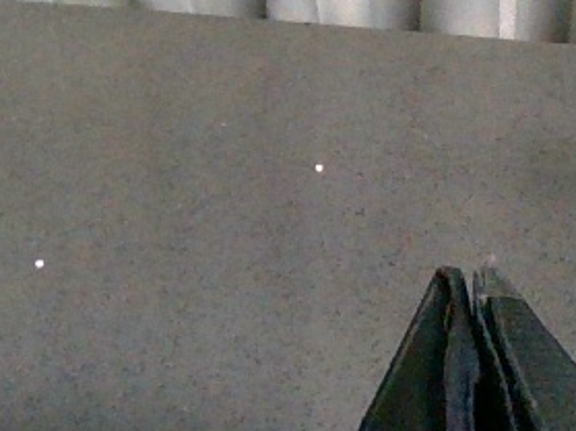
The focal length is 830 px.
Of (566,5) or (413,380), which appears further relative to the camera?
(566,5)

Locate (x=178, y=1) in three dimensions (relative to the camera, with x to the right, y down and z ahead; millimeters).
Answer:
(-94, -186, 714)

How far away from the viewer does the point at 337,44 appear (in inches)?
27.08

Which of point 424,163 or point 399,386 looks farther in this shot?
point 424,163

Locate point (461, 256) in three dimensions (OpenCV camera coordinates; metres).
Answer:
(0.098, 0.023, 0.463)

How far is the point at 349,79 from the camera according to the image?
0.636m

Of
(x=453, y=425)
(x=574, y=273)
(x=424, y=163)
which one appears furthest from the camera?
(x=424, y=163)

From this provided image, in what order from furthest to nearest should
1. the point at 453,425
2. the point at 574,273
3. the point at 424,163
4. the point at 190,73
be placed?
the point at 190,73 → the point at 424,163 → the point at 574,273 → the point at 453,425

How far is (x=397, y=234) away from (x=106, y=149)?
214 mm

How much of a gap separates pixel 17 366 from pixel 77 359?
28mm

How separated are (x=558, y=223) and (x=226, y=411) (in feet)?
0.732

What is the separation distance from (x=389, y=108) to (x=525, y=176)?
123mm

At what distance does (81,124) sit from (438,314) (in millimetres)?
540

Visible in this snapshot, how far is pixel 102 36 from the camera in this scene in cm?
71.6

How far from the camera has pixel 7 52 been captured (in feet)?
2.298

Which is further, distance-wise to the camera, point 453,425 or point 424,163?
point 424,163

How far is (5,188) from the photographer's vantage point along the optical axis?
543mm

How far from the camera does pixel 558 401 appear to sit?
7.5 centimetres

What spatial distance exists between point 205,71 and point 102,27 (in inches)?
5.14

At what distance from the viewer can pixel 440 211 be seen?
19.57 inches

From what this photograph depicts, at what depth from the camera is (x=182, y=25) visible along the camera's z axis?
0.730 meters

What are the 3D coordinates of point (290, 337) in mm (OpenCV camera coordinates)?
(2, 60, 426)

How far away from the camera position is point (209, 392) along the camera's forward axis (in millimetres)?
401
